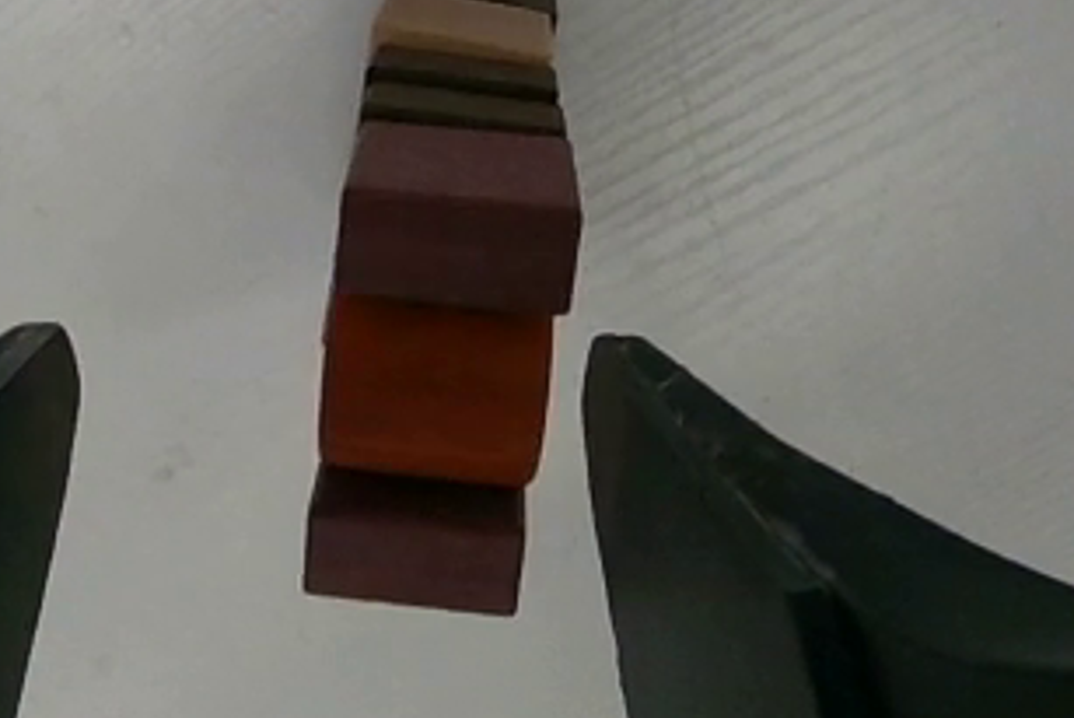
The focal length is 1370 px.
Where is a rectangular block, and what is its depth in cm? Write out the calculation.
Pixel: (449, 215)
Edges: (340, 207), (577, 229)
Apparent size = sqrt((577 - 340)**2 + (229 - 207)**2) = 238 px
Actual size ~ 2.9 cm
Distance from the camera = focal length * actual size / apparent size = 1370 * 2.9 / 238 = 16.7 cm
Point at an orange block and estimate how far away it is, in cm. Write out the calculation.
Pixel: (435, 390)
Edges: (321, 380), (547, 404)
Apparent size = sqrt((547 - 321)**2 + (404 - 380)**2) = 227 px
Actual size ~ 3.0 cm
Distance from the camera = focal length * actual size / apparent size = 1370 * 3.0 / 227 = 18.1 cm
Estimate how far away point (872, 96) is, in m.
0.277
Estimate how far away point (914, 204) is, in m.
0.284
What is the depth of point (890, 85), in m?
0.276
